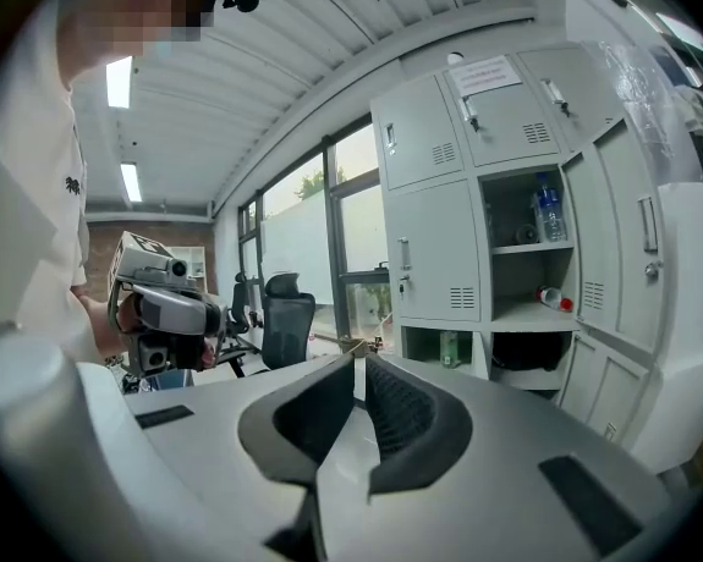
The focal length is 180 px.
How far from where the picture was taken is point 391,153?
22.53 inches

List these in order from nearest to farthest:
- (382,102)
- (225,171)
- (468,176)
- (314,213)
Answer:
(468,176)
(382,102)
(314,213)
(225,171)

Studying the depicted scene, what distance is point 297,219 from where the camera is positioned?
2251 millimetres

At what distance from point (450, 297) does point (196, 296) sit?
0.587 m

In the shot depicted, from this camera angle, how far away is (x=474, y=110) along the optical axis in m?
0.366

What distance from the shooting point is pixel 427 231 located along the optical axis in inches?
21.24

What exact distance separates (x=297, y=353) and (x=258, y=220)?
2.656 metres

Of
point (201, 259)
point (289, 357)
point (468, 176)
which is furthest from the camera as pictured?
point (201, 259)

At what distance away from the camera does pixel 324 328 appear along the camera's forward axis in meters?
2.130

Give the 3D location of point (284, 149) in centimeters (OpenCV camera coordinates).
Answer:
(-85.2, -160.6, 190.1)

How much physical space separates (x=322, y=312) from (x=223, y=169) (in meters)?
2.854

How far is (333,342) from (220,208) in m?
3.858

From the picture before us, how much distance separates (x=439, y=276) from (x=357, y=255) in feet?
3.965

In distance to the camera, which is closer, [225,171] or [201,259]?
[225,171]

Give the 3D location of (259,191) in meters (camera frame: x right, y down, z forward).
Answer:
(-1.643, -1.565, 2.879)

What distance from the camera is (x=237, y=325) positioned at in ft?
8.414

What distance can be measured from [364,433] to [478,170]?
5.281 feet

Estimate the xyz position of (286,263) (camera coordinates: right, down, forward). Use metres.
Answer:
(-0.577, -0.153, 1.593)

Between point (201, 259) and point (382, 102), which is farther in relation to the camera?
point (201, 259)

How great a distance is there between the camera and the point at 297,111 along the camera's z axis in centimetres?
139.8

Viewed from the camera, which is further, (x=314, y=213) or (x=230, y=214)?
(x=230, y=214)

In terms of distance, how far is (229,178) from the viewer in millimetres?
2743

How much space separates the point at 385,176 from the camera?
1.977ft
